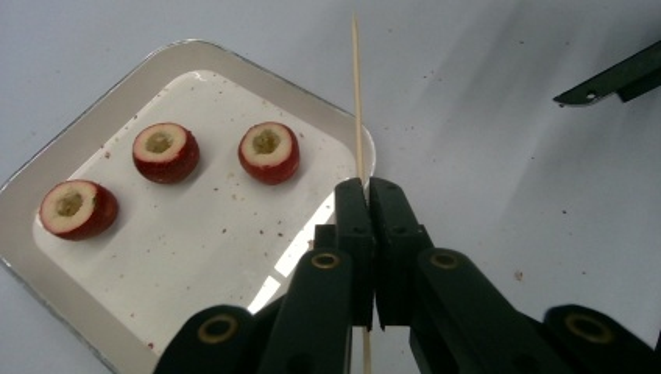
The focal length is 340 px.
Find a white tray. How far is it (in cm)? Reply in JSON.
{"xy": [203, 245], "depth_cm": 16.5}
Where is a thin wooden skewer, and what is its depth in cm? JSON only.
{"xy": [354, 19], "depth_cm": 22.4}
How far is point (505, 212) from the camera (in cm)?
16.9
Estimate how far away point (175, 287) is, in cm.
15.8
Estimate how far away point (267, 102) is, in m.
0.199
